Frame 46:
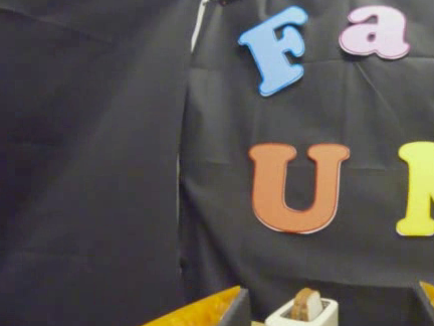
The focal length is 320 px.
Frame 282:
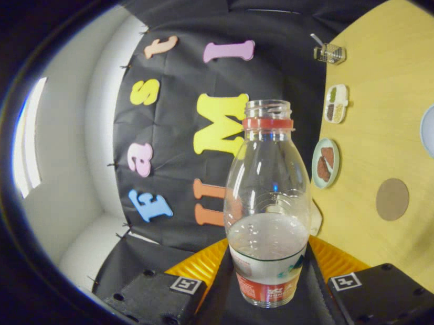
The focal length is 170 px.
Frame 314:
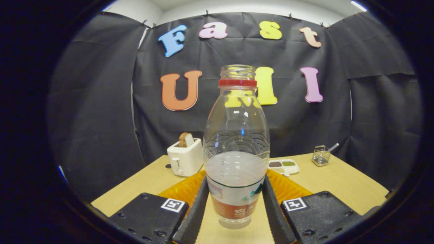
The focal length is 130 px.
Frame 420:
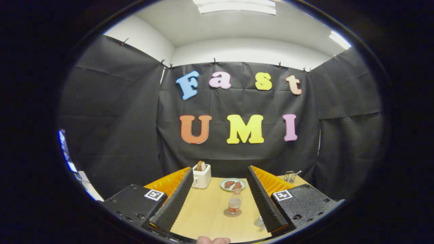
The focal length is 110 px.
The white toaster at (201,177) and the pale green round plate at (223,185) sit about 222 mm from each other.
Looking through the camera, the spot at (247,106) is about 987 mm away.
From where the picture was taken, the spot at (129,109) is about 664 mm away.
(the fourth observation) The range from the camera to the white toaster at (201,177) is 650 mm.
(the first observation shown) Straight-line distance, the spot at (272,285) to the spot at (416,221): 478 mm.
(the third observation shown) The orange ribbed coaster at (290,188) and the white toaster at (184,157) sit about 507 mm from each other.
